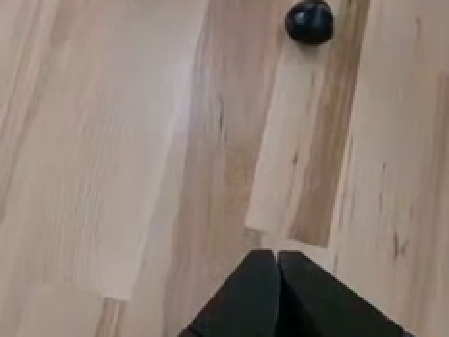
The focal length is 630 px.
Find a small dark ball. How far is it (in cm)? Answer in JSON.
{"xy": [309, 18], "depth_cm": 31.8}
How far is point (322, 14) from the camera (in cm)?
31.9
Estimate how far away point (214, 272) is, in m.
0.297
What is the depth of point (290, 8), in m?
0.338
